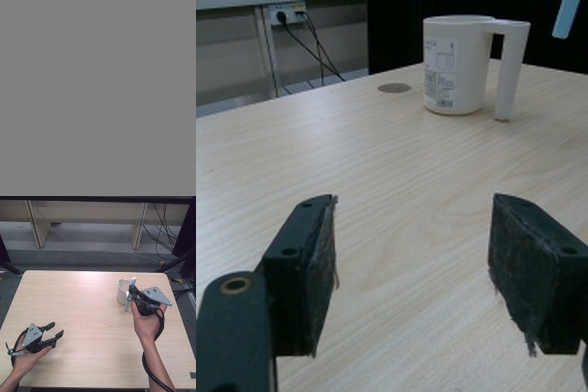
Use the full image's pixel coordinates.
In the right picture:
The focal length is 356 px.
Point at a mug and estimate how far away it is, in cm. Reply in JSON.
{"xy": [456, 61], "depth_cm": 36.7}
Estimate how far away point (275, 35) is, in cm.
148.6
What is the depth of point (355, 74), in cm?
182.5
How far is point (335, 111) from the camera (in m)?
0.425
